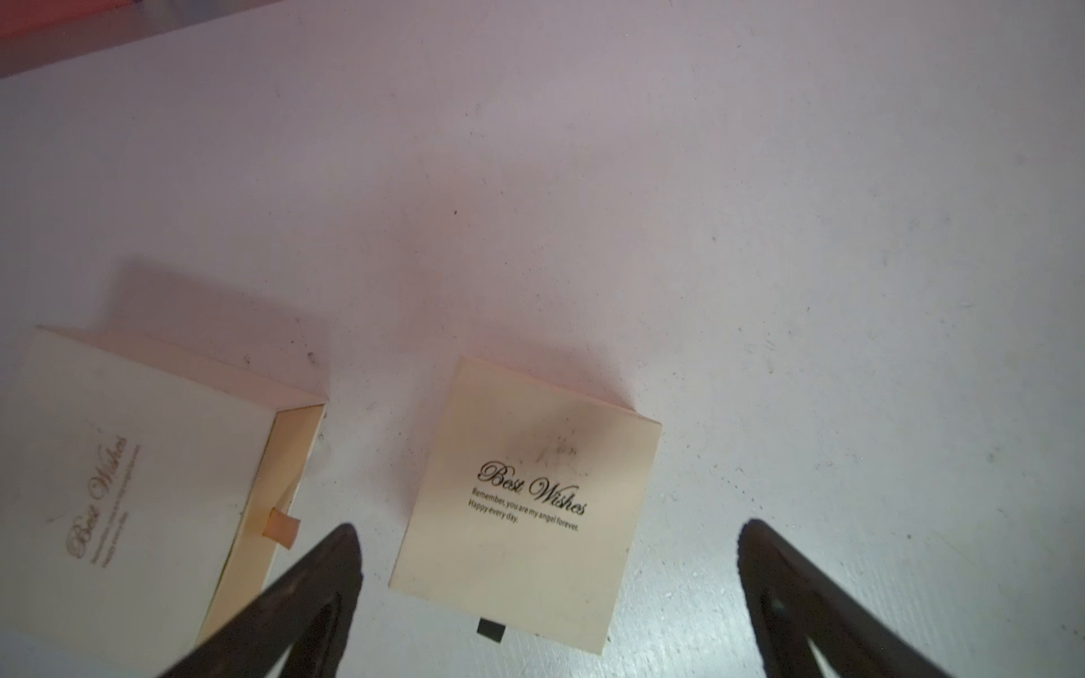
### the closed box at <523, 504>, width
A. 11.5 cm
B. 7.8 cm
B.

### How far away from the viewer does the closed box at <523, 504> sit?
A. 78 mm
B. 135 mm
B.

